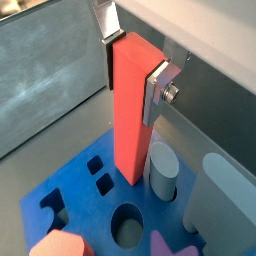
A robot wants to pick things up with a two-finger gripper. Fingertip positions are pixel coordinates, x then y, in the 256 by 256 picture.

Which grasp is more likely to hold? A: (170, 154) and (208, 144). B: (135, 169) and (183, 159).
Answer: B

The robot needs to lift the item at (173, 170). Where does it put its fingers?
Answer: [[140, 192], [184, 161]]

